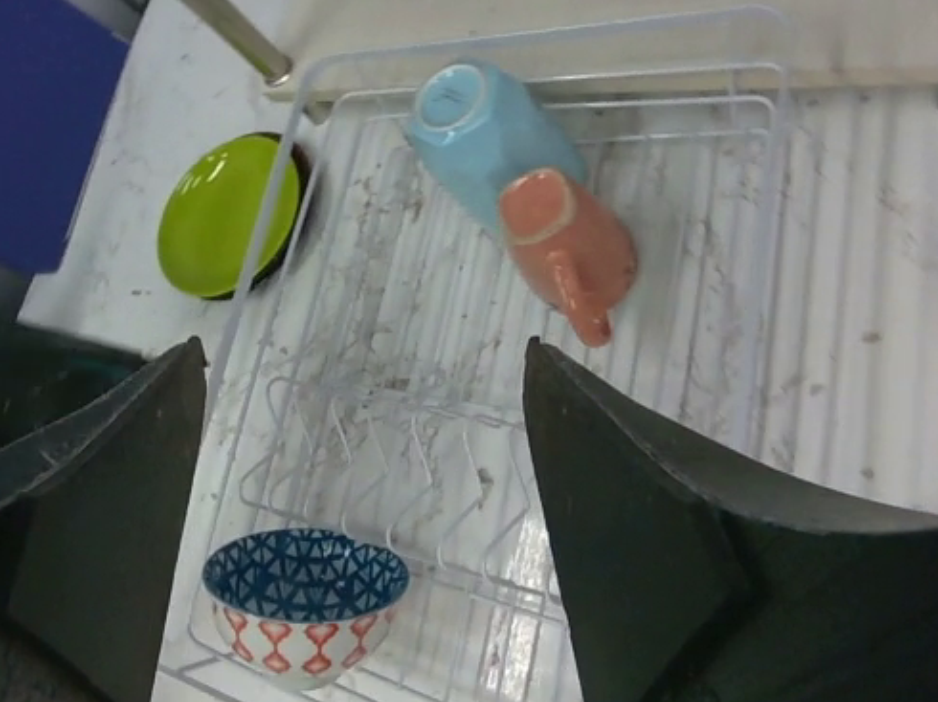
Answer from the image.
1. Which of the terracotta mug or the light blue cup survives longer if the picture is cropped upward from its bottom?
the light blue cup
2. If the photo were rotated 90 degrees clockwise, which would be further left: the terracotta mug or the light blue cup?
the terracotta mug
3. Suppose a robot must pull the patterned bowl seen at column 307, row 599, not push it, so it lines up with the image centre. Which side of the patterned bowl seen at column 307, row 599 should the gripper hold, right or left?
right
